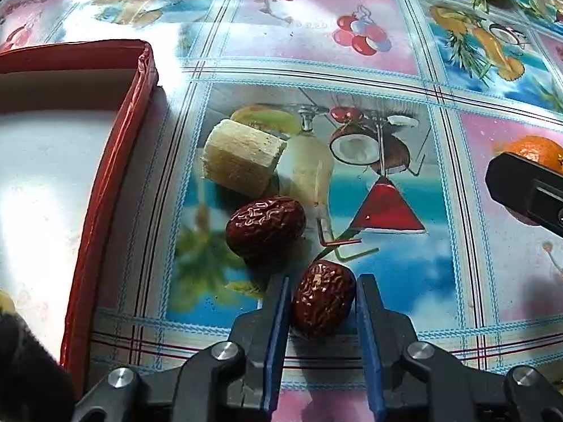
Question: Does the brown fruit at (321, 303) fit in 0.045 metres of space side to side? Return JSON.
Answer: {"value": true}

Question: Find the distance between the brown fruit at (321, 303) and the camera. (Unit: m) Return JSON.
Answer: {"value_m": 0.114}

